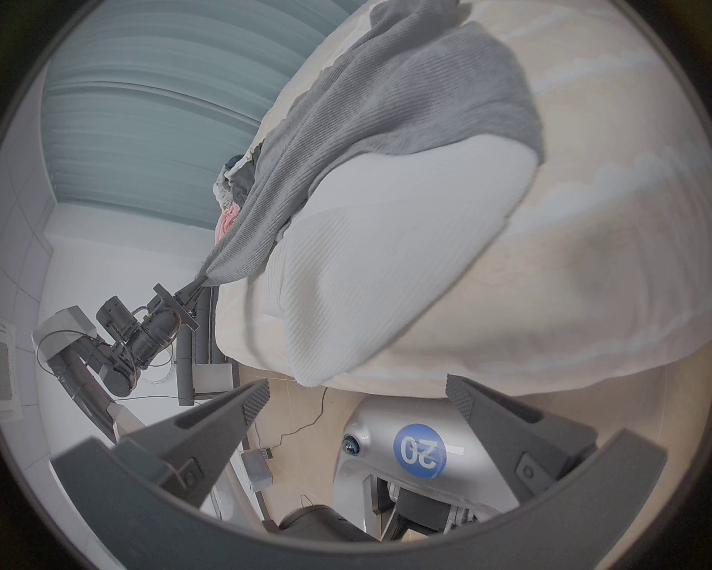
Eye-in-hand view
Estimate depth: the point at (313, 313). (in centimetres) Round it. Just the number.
13

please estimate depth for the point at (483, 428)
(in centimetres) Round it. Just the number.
6

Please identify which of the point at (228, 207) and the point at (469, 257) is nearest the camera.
point at (469, 257)

